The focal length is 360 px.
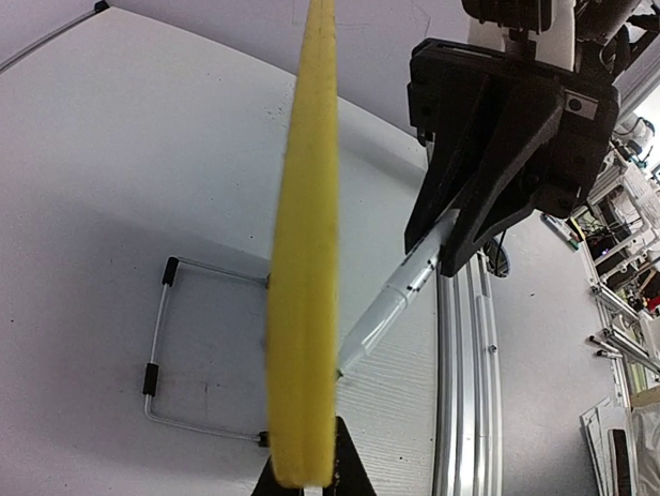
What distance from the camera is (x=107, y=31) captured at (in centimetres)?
47.7

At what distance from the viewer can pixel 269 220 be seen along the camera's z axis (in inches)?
16.26

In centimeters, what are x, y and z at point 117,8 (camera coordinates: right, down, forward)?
(-42.1, -47.9, 52.9)

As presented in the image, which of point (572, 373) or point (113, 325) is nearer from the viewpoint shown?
point (113, 325)

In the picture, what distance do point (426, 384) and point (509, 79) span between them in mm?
344

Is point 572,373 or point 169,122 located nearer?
point 169,122

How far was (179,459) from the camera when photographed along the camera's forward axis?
23.9 centimetres

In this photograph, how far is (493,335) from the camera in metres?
0.463

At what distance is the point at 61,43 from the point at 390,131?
2.028ft

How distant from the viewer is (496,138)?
0.121m

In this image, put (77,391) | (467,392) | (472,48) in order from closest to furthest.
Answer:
(472,48), (77,391), (467,392)

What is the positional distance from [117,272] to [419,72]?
29.8 cm

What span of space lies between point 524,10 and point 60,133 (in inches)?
18.28

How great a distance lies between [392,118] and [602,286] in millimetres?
650

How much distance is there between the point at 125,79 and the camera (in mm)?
433

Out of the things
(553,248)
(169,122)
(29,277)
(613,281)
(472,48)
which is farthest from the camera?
(613,281)

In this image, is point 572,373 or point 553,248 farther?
point 553,248

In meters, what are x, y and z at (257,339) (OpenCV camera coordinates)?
(-0.068, 0.085, 0.330)

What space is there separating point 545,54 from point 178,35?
0.640 m

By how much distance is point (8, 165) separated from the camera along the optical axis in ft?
0.938

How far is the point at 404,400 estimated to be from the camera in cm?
36.2

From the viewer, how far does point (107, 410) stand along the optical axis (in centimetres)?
23.2

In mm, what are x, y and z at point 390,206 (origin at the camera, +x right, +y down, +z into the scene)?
(90, -61, 531)
